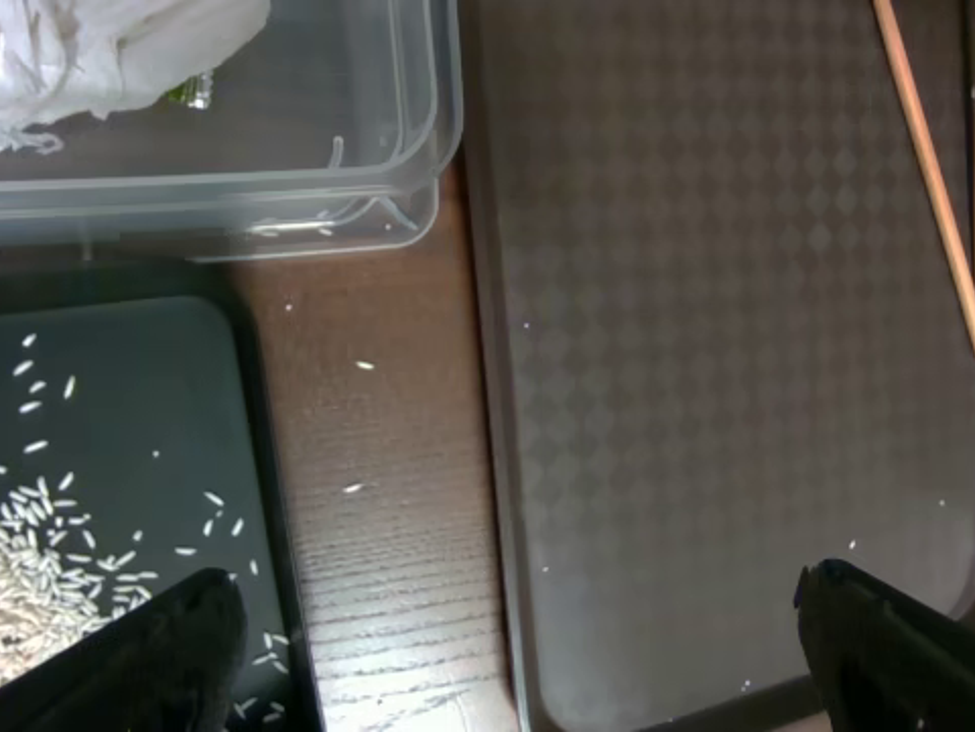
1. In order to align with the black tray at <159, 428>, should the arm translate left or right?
left
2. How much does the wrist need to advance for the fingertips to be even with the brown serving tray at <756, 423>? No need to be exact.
about 198 mm
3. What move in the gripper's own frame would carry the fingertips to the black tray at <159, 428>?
left: 123 mm, down: 47 mm and forward: 125 mm
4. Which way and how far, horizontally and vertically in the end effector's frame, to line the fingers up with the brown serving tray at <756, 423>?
right: 114 mm and down: 89 mm
